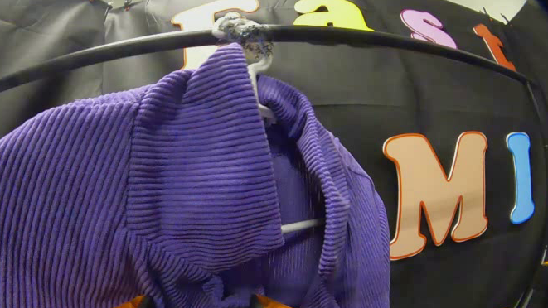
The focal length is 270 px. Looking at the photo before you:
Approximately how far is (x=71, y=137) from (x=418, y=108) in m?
0.625

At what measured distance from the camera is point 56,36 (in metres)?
0.455

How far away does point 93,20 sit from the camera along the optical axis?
608mm

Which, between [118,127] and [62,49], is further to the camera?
[62,49]

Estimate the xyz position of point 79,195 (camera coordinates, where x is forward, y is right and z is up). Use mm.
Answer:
(83, -76, -18)

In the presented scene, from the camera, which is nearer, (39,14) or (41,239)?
(41,239)

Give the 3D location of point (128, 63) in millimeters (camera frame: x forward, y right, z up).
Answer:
(616, -384, 301)

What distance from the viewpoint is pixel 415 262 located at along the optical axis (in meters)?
0.446

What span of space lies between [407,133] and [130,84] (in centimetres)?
66.7

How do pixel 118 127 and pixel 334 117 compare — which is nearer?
pixel 118 127

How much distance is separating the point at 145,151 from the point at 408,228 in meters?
0.508

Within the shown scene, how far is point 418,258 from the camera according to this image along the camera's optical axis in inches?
17.62

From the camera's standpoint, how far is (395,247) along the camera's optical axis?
0.450 m

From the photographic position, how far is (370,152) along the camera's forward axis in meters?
0.504

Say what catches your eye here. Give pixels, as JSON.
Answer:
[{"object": "purple shirt", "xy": [102, 204]}]

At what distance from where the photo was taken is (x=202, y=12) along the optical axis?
662 mm

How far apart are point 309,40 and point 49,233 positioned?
0.740 ft

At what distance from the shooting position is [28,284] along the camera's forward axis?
0.062m
